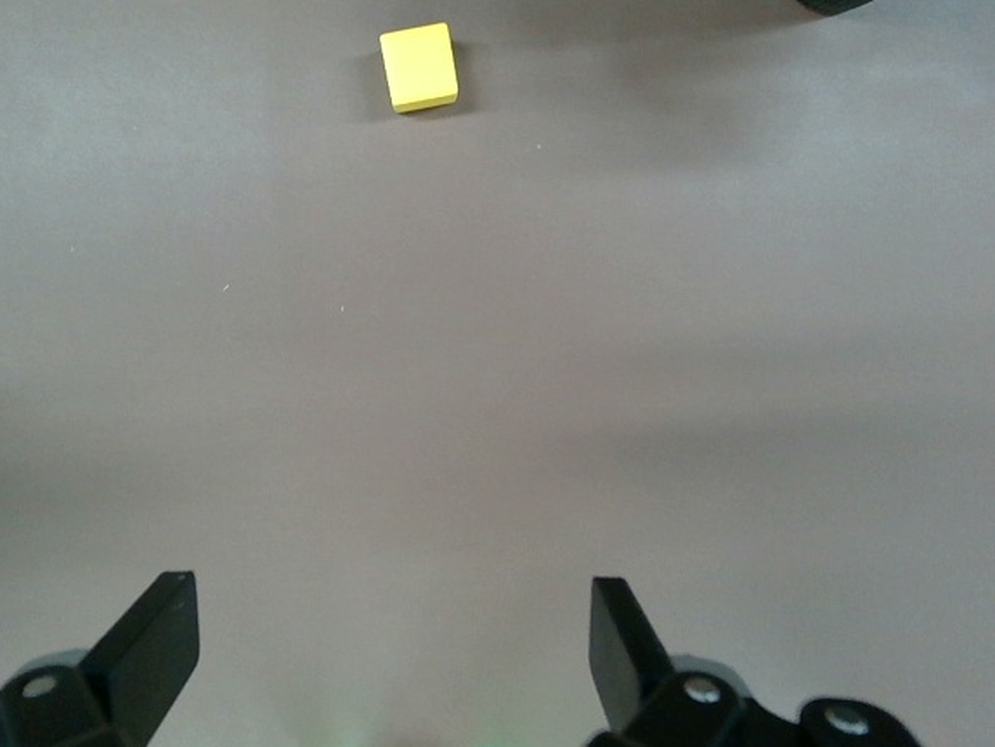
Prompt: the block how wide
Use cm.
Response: 5.1 cm

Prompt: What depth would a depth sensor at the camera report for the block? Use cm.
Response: 48.3 cm

